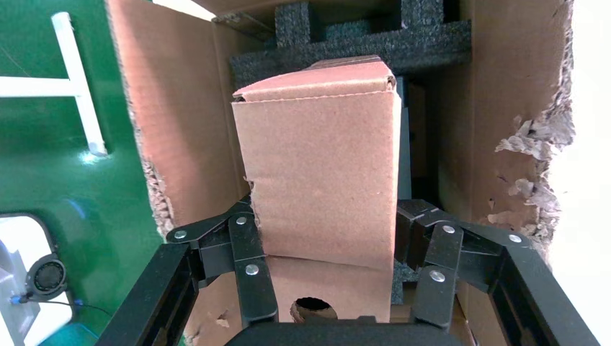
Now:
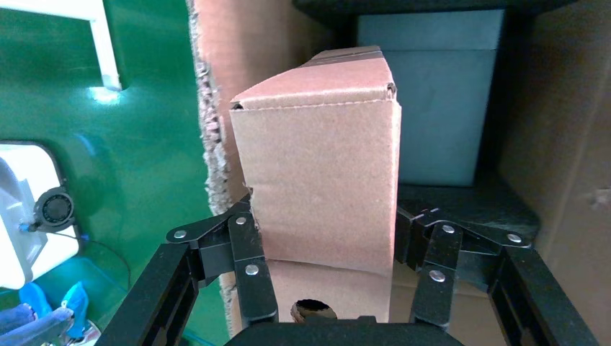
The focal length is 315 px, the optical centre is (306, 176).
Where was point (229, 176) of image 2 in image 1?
hidden
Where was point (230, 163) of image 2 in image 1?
hidden
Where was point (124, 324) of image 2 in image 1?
on the gripper
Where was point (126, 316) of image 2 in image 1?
on the gripper
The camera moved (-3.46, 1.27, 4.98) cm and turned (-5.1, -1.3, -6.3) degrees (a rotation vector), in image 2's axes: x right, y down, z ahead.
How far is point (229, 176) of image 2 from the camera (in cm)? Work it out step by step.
In image 1: hidden, so can't triangulate
Estimated depth ≈ 23.1 cm
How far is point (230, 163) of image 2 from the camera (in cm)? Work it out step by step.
In image 1: hidden, so can't triangulate
Estimated depth ≈ 23.0 cm
